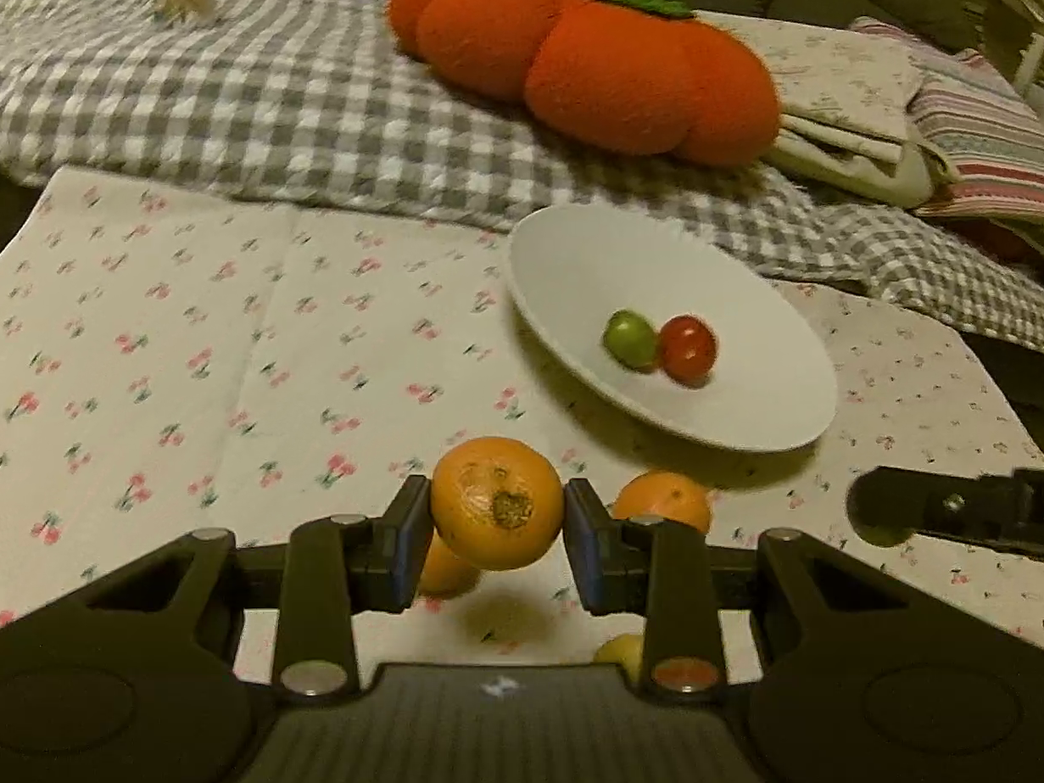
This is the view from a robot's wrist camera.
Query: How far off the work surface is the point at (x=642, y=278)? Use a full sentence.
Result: Measured up from the work surface, the point at (x=642, y=278) is at 1.6 cm.
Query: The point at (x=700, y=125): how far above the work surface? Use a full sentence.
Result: The point at (x=700, y=125) is 9.9 cm above the work surface.
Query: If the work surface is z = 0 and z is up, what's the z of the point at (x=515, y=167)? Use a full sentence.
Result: Measured up from the work surface, the point at (x=515, y=167) is at 4.0 cm.
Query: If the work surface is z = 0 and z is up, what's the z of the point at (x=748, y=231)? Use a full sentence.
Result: The point at (x=748, y=231) is 3.1 cm above the work surface.
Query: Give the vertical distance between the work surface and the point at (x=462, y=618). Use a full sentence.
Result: Measured up from the work surface, the point at (x=462, y=618) is at 0.0 cm.
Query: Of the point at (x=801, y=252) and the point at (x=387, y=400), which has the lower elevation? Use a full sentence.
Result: The one that's lower is the point at (x=387, y=400).
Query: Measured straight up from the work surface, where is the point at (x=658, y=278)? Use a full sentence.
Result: Relative to the work surface, the height of the point at (x=658, y=278) is 1.7 cm.
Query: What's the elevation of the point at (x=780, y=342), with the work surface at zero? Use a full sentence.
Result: The point at (x=780, y=342) is 2.3 cm above the work surface.
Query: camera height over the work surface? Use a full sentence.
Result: The lens's height over the work surface is 21.0 cm.
